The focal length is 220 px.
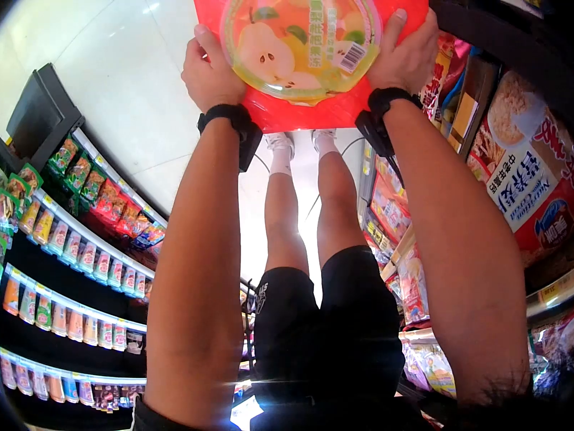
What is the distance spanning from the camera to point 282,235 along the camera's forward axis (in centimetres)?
66.8

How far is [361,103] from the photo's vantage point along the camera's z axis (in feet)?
0.88

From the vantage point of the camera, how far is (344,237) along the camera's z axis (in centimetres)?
46.4

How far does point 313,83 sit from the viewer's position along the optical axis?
0.21 m

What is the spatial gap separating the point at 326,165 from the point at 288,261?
0.32 meters

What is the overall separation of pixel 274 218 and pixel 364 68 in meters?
0.55

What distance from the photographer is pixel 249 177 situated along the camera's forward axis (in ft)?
4.04

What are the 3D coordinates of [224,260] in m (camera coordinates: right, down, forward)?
(-0.048, 0.035, 0.162)

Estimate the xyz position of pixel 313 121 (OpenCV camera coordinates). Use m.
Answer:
(0.038, -0.133, 0.295)

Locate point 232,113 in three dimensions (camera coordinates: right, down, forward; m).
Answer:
(-0.060, -0.111, 0.219)

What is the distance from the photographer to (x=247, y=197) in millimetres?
1216

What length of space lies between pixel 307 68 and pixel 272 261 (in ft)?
1.65

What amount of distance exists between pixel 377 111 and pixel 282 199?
525 millimetres

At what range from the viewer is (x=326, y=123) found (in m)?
0.30

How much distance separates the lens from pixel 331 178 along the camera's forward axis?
61.4 cm

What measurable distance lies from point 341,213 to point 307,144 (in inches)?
19.63

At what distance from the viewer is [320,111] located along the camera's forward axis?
28.0 centimetres
